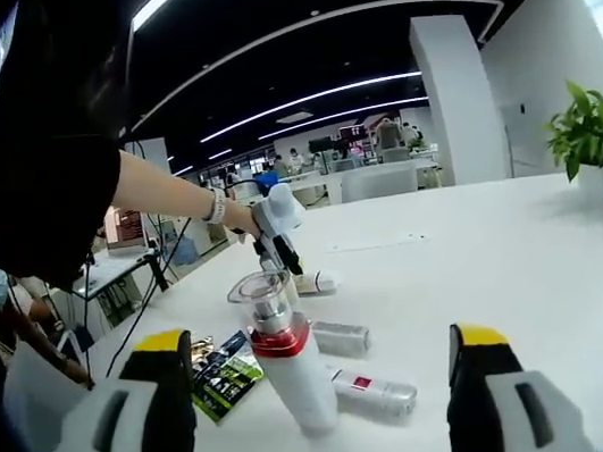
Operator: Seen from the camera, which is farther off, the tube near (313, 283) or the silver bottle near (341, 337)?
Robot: The tube is more distant.
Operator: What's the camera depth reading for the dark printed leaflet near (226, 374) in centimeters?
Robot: 26.6cm or so.
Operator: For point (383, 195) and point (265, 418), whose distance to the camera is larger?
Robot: That would be point (383, 195).
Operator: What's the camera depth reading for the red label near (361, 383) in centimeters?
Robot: Looks like 18.3cm.
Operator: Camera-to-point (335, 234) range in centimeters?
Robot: I'd say 73.5cm.
